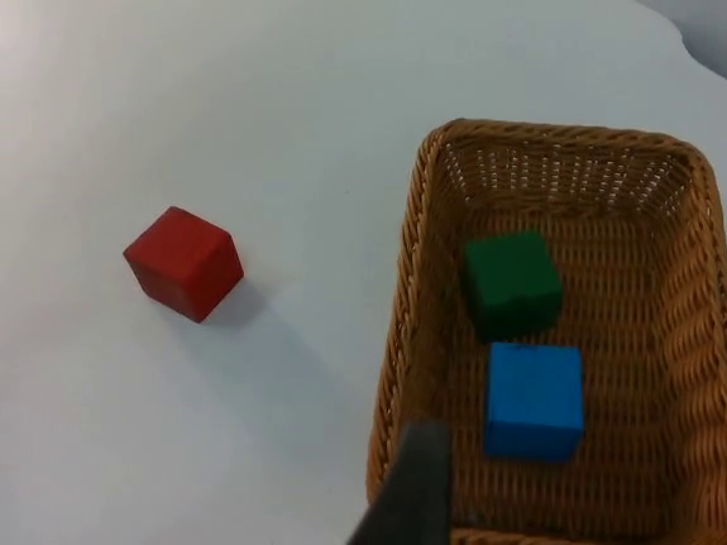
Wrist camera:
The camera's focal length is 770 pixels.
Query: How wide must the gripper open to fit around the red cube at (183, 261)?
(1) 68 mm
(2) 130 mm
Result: 1
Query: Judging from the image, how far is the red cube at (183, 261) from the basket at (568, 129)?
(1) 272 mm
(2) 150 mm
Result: 1
